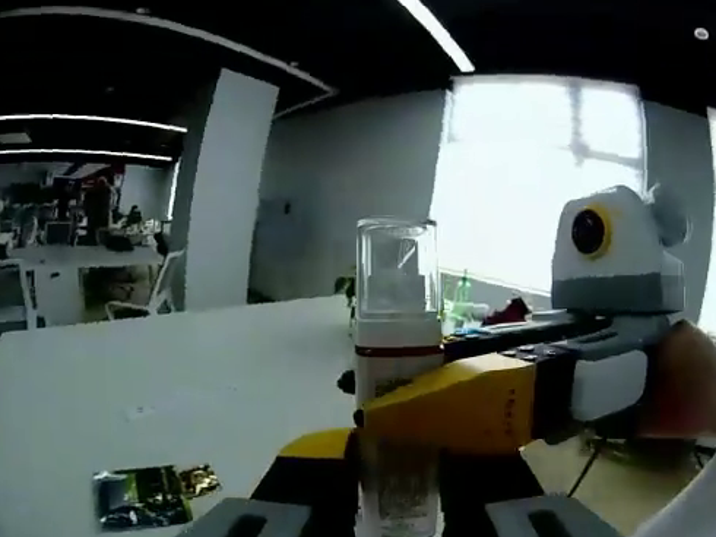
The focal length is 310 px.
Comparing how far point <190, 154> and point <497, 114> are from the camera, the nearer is point <497, 114>.
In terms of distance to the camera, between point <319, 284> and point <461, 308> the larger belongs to point <319, 284>.
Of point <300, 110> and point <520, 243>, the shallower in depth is point <520, 243>.
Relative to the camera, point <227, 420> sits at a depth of 0.5 m.
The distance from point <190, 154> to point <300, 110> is 1.6 m.
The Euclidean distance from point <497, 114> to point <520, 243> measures 1.1 m.
